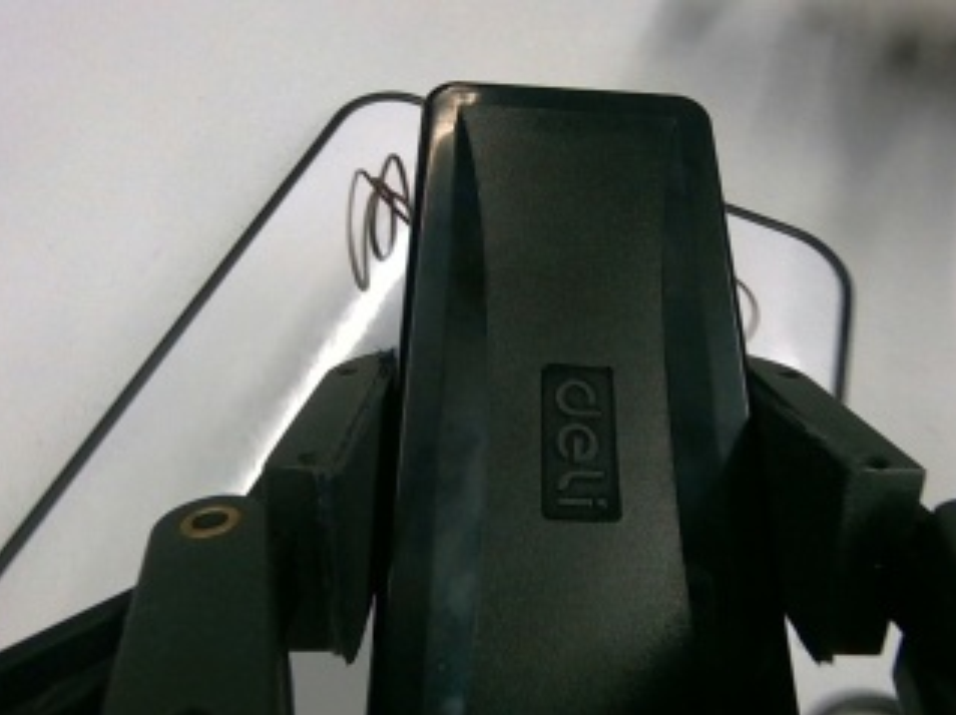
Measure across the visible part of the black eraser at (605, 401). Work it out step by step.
Real size ≈ 4.2 cm
Edges: (404, 401), (747, 401)
Size in the image = 747 - 404 = 343 px
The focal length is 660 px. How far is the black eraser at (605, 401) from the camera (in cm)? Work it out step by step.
Distance = focal length · real size / size in the image = 660 · 4.2 / 343 = 8.1 cm
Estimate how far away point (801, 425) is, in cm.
7.2
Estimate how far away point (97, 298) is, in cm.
16.5
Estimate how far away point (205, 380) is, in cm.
15.3
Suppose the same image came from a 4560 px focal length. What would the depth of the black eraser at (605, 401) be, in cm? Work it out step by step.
Distance = focal length · real size / size in the image = 4560 · 4.2 / 343 = 55.8 cm
